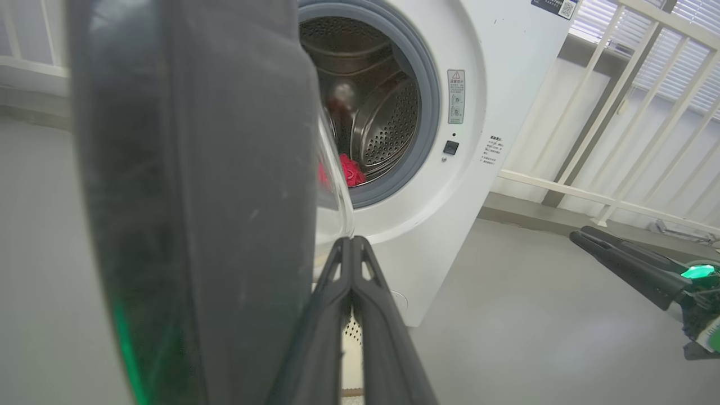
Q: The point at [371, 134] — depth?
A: 801 millimetres.
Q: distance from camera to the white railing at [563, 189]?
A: 1540 millimetres.
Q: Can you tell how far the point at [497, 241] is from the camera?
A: 1306 millimetres.
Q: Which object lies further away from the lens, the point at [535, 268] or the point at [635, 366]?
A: The point at [535, 268].
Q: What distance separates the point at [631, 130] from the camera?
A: 1299 millimetres.
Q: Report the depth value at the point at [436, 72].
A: 421 millimetres.
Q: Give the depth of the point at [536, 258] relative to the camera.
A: 1234 millimetres.
